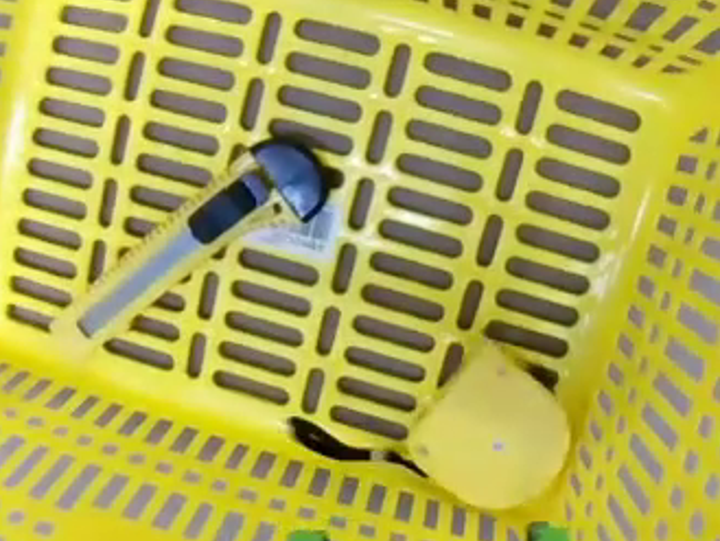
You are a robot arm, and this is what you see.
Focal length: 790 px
I need to know: is the yellow tape measure near [491, 426] over 20 centimetres from the camera?
Answer: Yes.
At what distance from the camera does the utility knife near [211, 237] appear (centimetres)? Just the number.
Answer: 31.9
How far do you reckon the utility knife near [211, 237] is from the yellow tape measure near [491, 426] (centimetres)? Just the number.
Answer: 13.6
Estimate the distance between the camera and the point at [329, 222]. (Unit: centimetres) Just the number.
Answer: 32.2
Distance of the point at [106, 261] relative to the point at [198, 485] (centimetres)? Just the number.
Answer: 10.9
How far does the point at [410, 491] lie from the point of view of this shot (centimetres)? Just the number.
Answer: 32.3
